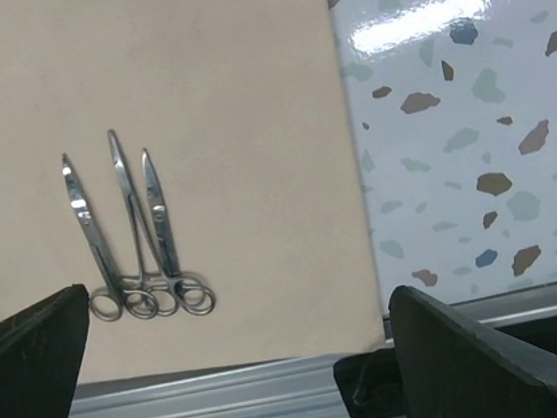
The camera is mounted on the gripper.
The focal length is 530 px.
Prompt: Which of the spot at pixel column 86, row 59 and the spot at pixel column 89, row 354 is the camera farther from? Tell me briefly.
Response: The spot at pixel column 89, row 354 is further away.

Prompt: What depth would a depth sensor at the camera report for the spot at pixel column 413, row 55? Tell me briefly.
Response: 291 mm.

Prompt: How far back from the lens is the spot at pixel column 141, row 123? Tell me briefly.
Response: Roughly 311 mm.

